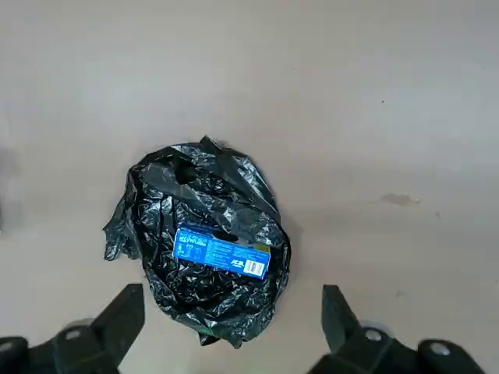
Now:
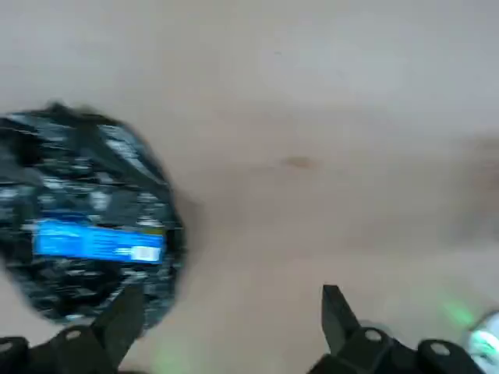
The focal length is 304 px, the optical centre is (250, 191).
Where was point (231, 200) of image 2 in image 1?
[332, 230]
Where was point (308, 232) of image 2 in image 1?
[406, 271]
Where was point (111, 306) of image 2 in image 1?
on the gripper
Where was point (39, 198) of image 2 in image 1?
[177, 212]
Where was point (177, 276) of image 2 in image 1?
[277, 294]
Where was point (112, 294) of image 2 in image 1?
[224, 302]
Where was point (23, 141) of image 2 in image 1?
[180, 165]
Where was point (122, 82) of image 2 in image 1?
[252, 124]
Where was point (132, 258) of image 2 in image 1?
[243, 270]
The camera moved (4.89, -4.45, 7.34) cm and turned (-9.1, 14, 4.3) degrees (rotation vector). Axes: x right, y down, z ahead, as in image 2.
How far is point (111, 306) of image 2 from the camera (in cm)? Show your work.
Match in image 1: it moves with the camera, so can't triangulate
Estimated depth ≈ 11.4 cm
